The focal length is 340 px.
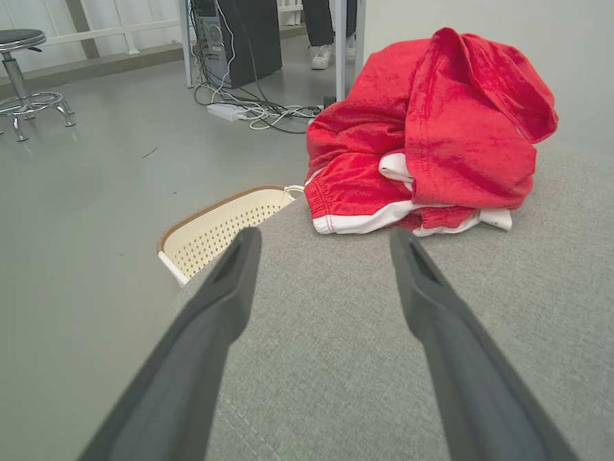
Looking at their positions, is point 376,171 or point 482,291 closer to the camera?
point 482,291

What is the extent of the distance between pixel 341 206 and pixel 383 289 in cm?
8.4

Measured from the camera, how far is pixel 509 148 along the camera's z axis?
0.804 ft

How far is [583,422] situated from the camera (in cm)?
15.1

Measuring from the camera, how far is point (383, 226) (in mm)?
269

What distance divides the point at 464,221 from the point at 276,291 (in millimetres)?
156

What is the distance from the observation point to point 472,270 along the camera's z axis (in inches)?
8.84

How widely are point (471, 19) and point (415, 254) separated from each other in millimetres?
804

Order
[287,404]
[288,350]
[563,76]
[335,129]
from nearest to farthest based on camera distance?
[287,404], [288,350], [335,129], [563,76]

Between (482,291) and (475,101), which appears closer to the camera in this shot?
(482,291)

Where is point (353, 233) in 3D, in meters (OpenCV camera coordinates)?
(0.037, 0.002, 0.268)

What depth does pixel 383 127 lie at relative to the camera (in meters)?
0.299

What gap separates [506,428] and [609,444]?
0.157 m

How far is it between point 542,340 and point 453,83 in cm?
20.9

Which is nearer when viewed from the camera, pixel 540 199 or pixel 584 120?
pixel 540 199

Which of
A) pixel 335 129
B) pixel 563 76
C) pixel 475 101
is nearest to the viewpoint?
pixel 475 101

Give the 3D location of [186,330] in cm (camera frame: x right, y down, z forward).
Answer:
(-2.5, 2.1, 7.5)

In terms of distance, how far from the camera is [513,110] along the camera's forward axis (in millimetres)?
266

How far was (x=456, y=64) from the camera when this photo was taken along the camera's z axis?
0.275 m

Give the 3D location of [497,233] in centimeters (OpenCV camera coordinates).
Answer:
(14.6, 0.2, 24.8)

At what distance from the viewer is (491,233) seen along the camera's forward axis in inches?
9.79

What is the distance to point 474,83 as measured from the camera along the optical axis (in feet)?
0.868

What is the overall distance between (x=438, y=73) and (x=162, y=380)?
30.0 cm
